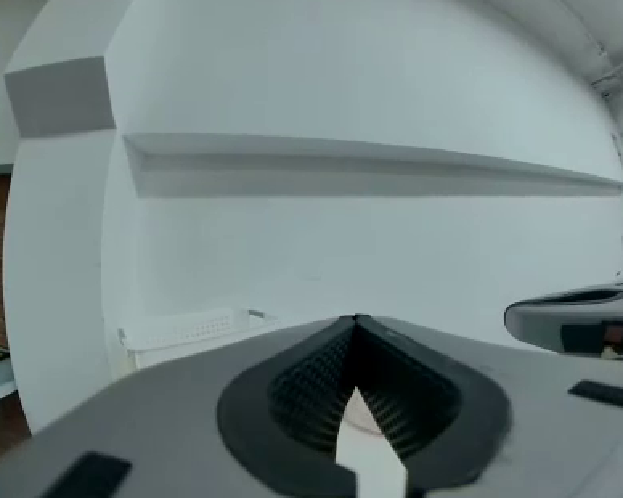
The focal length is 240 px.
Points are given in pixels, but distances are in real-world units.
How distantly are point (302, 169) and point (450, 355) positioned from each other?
83.3 cm

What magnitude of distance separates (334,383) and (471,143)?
1096 mm

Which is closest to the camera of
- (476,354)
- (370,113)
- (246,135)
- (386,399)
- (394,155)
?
(476,354)

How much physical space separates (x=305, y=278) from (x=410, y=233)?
44.5 centimetres

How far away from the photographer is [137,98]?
572mm

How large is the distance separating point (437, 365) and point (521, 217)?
153.2cm

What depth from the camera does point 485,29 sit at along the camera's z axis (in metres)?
0.965

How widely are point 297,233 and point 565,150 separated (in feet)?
6.299

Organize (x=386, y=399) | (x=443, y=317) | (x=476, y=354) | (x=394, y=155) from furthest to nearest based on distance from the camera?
(x=443, y=317), (x=394, y=155), (x=386, y=399), (x=476, y=354)

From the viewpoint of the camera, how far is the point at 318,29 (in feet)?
2.291

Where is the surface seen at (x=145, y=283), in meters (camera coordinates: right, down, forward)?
(-0.522, 0.124, 0.721)

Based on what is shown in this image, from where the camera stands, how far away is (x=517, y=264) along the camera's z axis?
3.430 ft

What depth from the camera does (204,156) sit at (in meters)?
0.766

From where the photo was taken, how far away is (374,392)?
0.095m

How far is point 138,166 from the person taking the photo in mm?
696

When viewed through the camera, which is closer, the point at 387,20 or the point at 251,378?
the point at 251,378

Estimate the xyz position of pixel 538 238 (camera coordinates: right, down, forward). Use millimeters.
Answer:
(1355, 0, 1104)

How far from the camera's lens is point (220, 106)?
0.627 meters

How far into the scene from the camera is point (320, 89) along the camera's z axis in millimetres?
691

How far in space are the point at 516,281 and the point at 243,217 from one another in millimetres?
1349

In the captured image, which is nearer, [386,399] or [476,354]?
[476,354]

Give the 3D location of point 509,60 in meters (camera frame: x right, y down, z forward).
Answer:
(1.324, -1.231, 0.986)

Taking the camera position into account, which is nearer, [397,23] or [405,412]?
[405,412]
